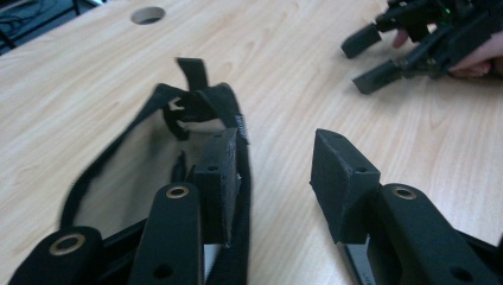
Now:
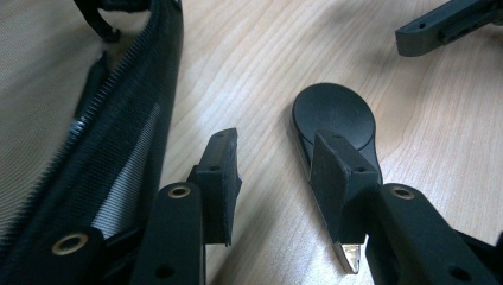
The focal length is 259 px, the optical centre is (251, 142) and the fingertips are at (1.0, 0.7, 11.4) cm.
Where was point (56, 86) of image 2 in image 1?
[148, 179]
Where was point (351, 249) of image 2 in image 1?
out of view
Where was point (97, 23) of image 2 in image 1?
[175, 127]
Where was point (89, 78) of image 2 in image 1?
[173, 175]
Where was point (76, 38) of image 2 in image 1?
[160, 142]
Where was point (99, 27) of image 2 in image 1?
[175, 130]
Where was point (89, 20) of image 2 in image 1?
[170, 126]
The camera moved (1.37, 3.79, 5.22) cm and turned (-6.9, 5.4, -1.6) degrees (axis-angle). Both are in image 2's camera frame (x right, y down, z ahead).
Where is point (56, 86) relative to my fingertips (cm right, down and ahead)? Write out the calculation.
Match in image 1: (148, 179)
Lens distortion: small
With the camera's turn undone = (148, 179) rotated by (6.9, -5.4, 1.6) degrees = (119, 145)
Disparity in x = 119 − 56 = 63 px
Pixels from centre = 119 − 251 = -132 px
Depth = (focal length × move right − pixels from centre × move ahead) / disparity = (259 × 1.37 − (-132) × 5.22) / 63 = (354.83 − (-689.04)) / 63 = 1043.87 / 63 = 16.6 cm
Right of the camera ≈ -12.7 cm
Down from the camera ≈ -3.7 cm
From the fingertips = (right, down, depth) − fingertips = (-12.7, -3.7, 16.6) − (1.0, 0.7, 11.4) = (-13.7, -4.4, 5.2) cm
Between the fingers? no
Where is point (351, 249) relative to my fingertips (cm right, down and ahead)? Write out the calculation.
Match in image 1: out of view, so can't triangulate
Estimated depth ≈ 11.9 cm
Right of the camera = (x − centre x) × depth / focal length = (351 − 251) × 11.9 / 259 = 4.6 cm
Down from the camera = (y − centre y) × depth / focal length = (249 − 142) × 11.9 / 259 = 4.9 cm
From the fingertips = (right, down, depth) − fingertips = (4.6, 4.9, 11.9) − (1.0, 0.7, 11.4) = (3.6, 4.2, 0.5) cm
Between the fingers? no
